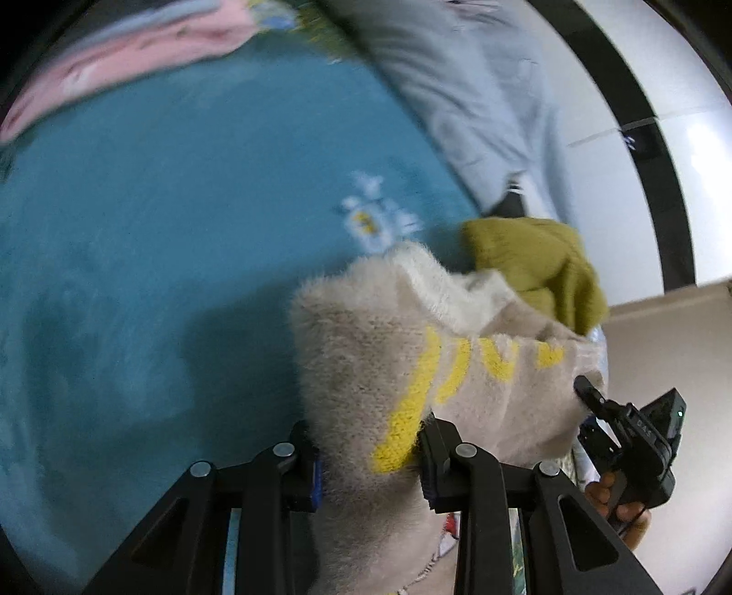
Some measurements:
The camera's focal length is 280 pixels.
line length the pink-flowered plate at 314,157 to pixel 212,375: Not in view
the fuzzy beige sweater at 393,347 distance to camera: 9.2 cm
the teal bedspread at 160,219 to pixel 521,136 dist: 64.3 cm
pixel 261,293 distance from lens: 17.2 cm
